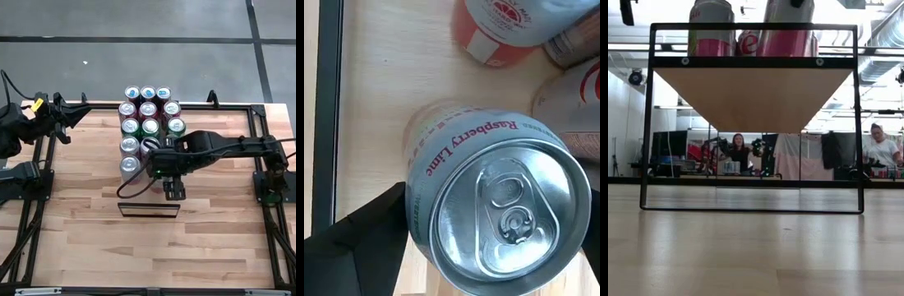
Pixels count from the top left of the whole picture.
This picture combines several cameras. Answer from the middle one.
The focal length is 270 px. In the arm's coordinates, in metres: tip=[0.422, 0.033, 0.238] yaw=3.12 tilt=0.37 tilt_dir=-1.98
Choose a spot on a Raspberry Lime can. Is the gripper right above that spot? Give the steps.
Raspberry Lime can: pixel (497, 201)
Going straight down, the gripper lands at: (498, 193)
Gap right in the image ≈ -0.006 m
Gap up in the image ≈ 0.002 m
Image right, in the arm's axes = (cos(yaw), sin(yaw)) = (cos(3.12), sin(3.12)) = (-1.000, 0.022)
Image up, in the arm's axes = (-sin(yaw), cos(yaw)) = (-0.022, -1.000)
Move = gap right × image right + gap up × image up = -0.006 × (-1.000, 0.022) + 0.002 × (-0.022, -1.000) = (0.006, -0.002) m
Target = tip + move = (0.422, 0.033) + (0.006, -0.002) = (0.428, 0.031) m
Distance to move = √(0.006² + (-0.002)²) = 0.006 m
Lined up (within 0.02 m)? 0.006 < 0.02, so yes
